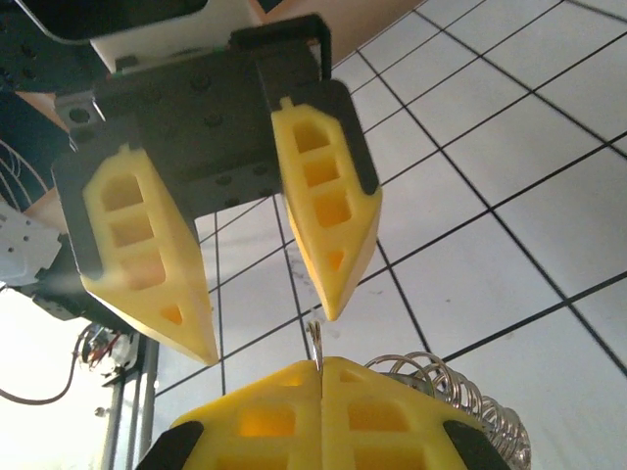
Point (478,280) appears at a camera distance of 30.4 centimeters.
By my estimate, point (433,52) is 50.0 centimeters from the camera.
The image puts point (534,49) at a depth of 40.6 centimeters.
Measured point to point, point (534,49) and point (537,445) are 38.3 centimeters apart.
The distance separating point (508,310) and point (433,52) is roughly 36.9 centimeters.
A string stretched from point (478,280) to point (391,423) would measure 26.0 centimeters.
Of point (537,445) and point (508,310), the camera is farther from point (508,310).
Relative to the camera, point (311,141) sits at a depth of 12.5 centimeters.
